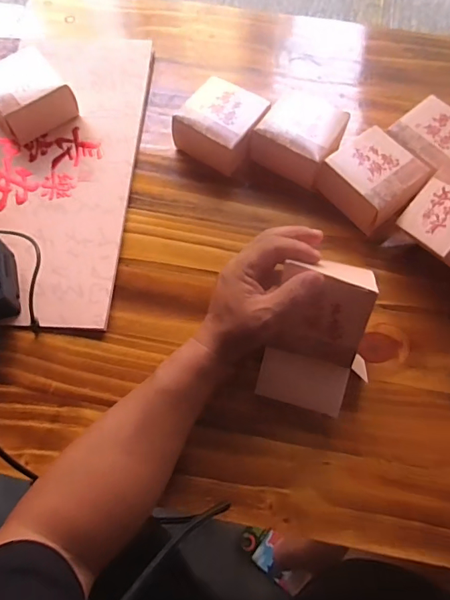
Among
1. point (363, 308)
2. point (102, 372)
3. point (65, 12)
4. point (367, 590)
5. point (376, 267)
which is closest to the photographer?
point (363, 308)

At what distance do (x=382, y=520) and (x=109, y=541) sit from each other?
0.817 feet

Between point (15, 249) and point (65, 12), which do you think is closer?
point (15, 249)

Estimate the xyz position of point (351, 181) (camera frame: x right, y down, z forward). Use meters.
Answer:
(0.141, -0.133, 0.497)

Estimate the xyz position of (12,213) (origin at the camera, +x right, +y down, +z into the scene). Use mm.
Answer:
(-258, -104, 540)

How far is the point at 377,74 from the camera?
0.63m

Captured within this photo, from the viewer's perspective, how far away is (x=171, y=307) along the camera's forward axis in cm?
49.4

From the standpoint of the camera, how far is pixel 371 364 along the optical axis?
46.9 centimetres

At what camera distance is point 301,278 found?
384mm

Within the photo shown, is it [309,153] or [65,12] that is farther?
[65,12]

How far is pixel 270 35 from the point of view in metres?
0.66

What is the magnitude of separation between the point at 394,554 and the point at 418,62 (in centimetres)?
63.1

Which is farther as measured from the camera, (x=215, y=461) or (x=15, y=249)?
(x=15, y=249)

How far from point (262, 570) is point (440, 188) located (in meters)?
0.96

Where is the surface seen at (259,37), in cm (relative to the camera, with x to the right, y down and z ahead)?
(5.1, -38.7, 65.5)

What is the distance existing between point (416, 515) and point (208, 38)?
2.206 feet

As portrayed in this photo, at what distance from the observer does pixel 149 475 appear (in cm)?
38.3

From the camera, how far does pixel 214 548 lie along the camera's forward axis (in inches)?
41.02

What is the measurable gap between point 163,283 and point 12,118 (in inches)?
10.97

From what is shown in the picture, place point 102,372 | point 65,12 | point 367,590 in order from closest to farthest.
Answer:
point 102,372 → point 65,12 → point 367,590

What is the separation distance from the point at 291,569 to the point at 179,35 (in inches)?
42.69

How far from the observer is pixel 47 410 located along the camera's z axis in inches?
17.90

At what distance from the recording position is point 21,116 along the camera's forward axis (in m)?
0.55
